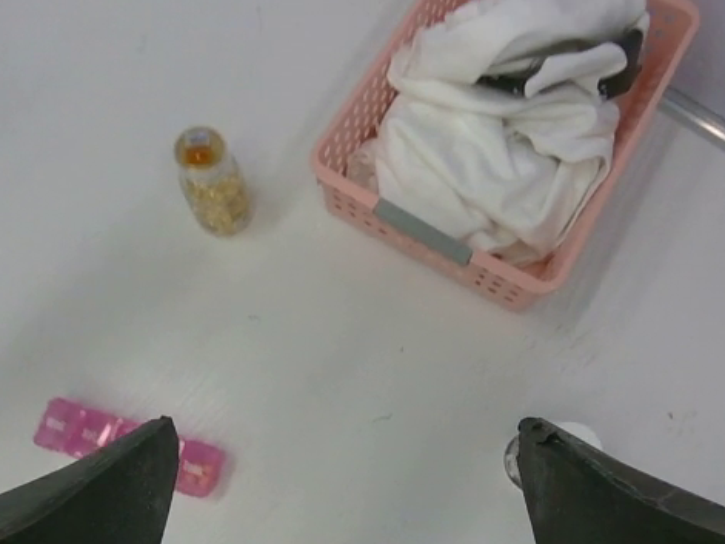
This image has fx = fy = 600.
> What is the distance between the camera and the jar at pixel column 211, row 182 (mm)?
446
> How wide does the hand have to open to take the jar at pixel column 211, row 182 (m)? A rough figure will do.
0.05
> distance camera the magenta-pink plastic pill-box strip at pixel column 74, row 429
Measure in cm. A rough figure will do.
45
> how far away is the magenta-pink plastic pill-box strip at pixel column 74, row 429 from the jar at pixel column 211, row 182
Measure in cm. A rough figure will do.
21
